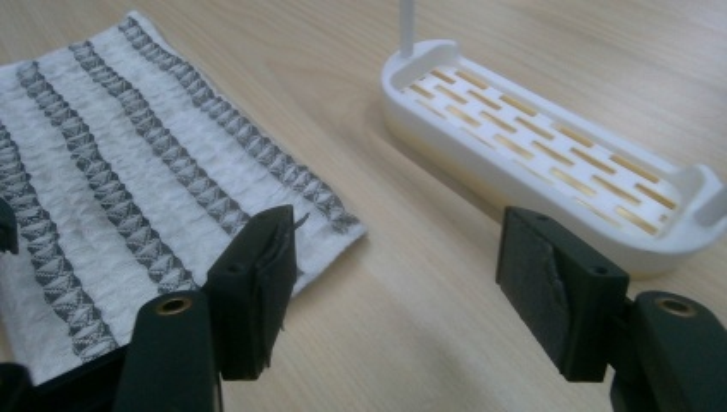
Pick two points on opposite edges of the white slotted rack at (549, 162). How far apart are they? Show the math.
Real span ≈ 16.3 cm
Edge pixels: (384, 63), (707, 245)
Apparent span = √((707 - 384)² + (245 - 63)²) = 371 px
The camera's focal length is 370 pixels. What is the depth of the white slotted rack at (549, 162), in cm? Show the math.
Depth = focal length × real span / apparent span = 370 × 16.3 / 371 = 16.3 cm
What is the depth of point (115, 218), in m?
0.18
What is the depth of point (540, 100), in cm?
19.6
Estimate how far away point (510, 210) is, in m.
0.10
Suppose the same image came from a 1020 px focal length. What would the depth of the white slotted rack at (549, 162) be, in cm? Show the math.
Depth = focal length × real span / apparent span = 1020 × 16.3 / 371 = 44.8 cm
